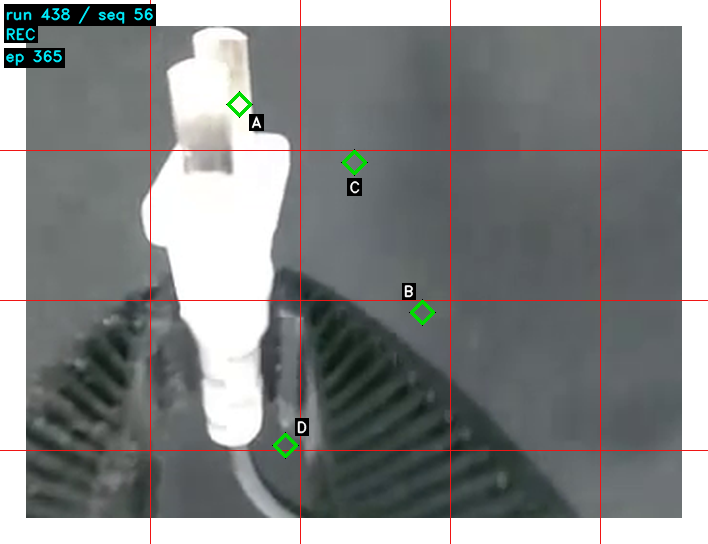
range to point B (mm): 194
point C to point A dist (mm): 69
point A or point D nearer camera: point A
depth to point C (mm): 173
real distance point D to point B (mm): 46
